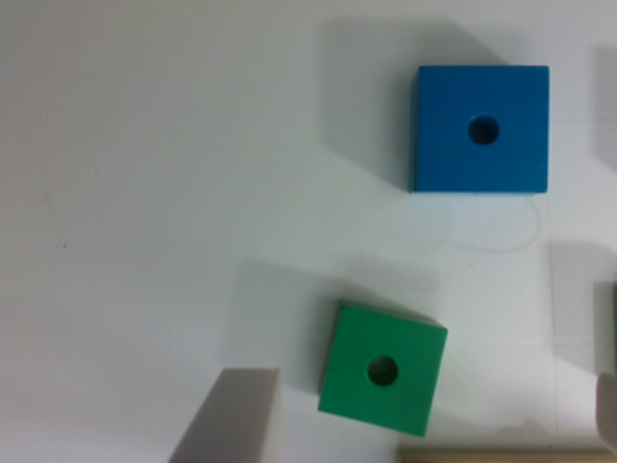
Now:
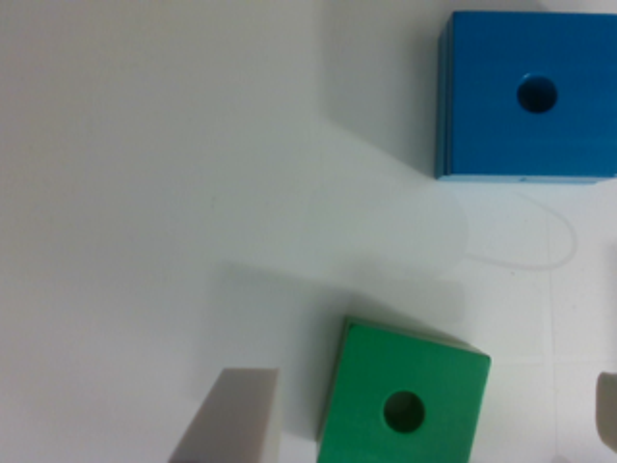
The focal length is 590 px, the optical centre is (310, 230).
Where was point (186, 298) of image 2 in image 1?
[217, 286]
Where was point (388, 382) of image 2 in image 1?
[370, 349]
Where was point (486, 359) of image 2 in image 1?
[444, 331]
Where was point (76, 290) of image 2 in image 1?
[134, 281]
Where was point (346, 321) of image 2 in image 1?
[340, 303]
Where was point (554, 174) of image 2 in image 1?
[497, 191]
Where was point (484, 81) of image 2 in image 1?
[443, 120]
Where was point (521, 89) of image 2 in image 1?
[472, 125]
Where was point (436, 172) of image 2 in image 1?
[409, 188]
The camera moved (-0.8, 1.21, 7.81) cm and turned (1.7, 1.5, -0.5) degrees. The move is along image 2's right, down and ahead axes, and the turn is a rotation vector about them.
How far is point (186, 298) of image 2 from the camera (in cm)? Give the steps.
In image 1: (217, 286)
Lens distortion: small
With the camera's turn undone = (217, 286) rotated by (-1.7, -1.5, 0.5) degrees = (200, 303)
Parallax in x = 200 - 186 = 14 px
Pixels from centre = 200 - 310 = -110 px
Depth = (focal length * move right - pixels from centre * move ahead) / parallax = (590 * (-0.8) - (-110) * 7.81) / 14 = (-472 - (-859.1)) / 14 = 387.1 / 14 = 27.7 cm
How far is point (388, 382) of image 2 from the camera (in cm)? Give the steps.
In image 1: (370, 349)
Lens distortion: small
With the camera's turn undone = (370, 349) rotated by (-1.7, -1.5, 0.5) degrees = (354, 367)
Parallax in x = 354 - 388 = -34 px
Pixels from centre = 354 - 310 = 44 px
Depth = (focal length * move right - pixels from centre * move ahead) / parallax = (590 * (-0.8) - 44 * 7.81) / (-34) = (-472 - 343.64) / (-34) = -815.64 / (-34) = 24.0 cm
